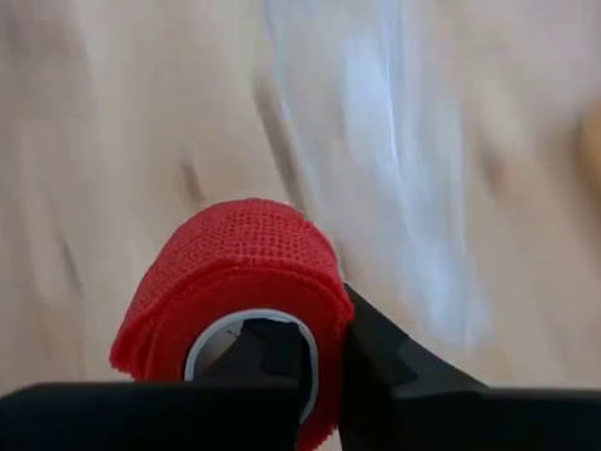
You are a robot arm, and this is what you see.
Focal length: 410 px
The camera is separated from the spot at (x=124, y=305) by 18.8cm.
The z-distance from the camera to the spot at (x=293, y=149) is 23.2cm.
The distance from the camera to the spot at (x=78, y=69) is 21.8cm.
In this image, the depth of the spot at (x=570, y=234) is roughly 25.4cm.
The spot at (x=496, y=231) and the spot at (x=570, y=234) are 5.0cm apart.
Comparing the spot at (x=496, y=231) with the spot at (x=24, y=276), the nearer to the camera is the spot at (x=24, y=276).
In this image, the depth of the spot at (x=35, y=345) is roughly 17.4cm.
